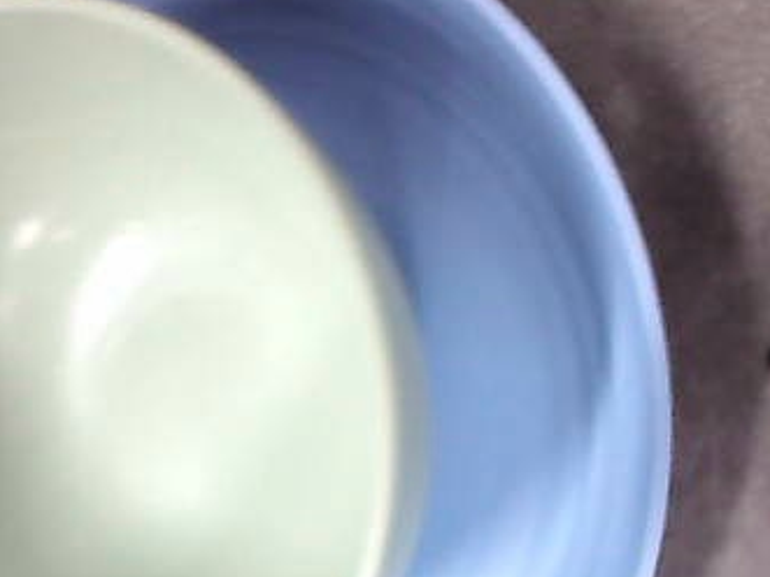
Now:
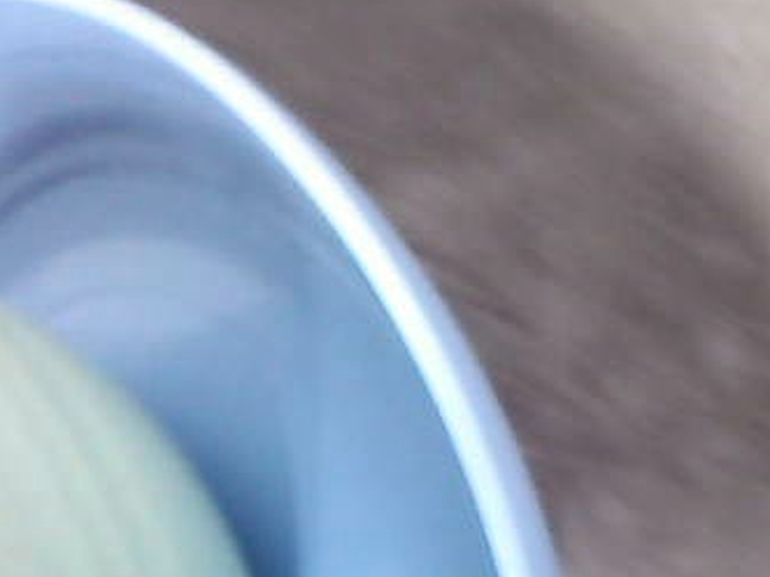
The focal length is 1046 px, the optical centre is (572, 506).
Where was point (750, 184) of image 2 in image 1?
out of view
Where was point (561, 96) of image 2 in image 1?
out of view
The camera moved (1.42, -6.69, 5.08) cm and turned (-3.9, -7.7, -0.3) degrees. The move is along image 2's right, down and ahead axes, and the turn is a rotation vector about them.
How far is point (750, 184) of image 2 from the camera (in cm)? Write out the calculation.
In image 1: out of view, so can't triangulate
Depth by eye ~ 13.1 cm
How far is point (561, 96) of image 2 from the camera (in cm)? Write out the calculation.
In image 1: out of view, so can't triangulate
Depth by eye ~ 13.9 cm
